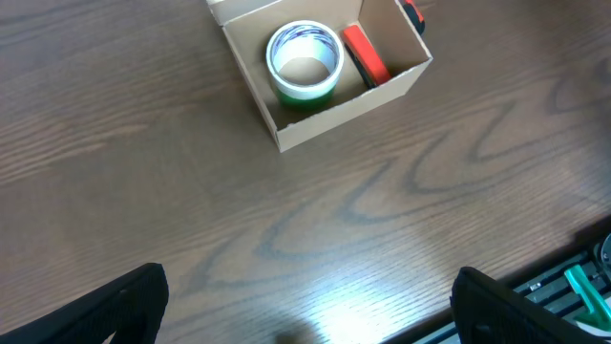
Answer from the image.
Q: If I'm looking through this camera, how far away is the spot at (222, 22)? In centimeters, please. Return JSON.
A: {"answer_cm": 33.9}
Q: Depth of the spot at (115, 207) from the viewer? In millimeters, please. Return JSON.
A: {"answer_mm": 401}
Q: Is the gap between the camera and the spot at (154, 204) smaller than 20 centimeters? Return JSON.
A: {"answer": false}
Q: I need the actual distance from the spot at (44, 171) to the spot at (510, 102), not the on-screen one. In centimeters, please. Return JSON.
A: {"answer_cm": 64.3}
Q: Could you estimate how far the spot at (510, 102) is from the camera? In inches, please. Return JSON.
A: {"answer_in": 17.1}
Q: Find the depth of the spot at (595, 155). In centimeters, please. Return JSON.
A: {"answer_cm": 42.3}
